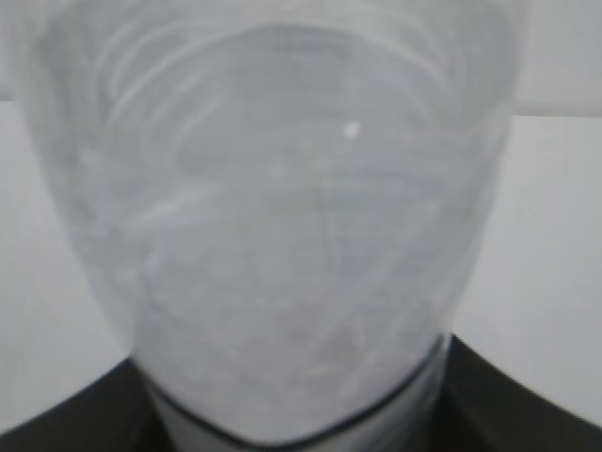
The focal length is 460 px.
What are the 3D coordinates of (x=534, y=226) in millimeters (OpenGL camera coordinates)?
(152, -11, -305)

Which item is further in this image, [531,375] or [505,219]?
[505,219]

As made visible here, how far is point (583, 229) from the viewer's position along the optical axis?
0.302 m

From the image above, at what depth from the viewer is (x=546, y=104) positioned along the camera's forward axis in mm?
418

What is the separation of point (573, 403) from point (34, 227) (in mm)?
327

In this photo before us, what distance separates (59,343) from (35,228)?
10.5cm

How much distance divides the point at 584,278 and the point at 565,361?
64mm

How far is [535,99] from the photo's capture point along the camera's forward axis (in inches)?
16.37

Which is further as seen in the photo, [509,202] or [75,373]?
[509,202]

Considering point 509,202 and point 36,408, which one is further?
point 509,202

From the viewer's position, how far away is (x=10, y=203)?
0.330 metres

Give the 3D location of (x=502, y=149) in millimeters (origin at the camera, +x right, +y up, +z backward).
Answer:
(161, 48, -374)

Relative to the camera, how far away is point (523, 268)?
27.6 centimetres

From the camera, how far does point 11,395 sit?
0.218 m

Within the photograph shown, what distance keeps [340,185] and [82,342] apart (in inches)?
6.82

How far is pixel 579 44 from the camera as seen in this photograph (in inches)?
14.97

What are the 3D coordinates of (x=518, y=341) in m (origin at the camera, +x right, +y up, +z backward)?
(0.110, -0.067, -0.237)

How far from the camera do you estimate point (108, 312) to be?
25.6 centimetres

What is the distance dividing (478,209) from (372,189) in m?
0.076

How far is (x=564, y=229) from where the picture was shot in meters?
0.302
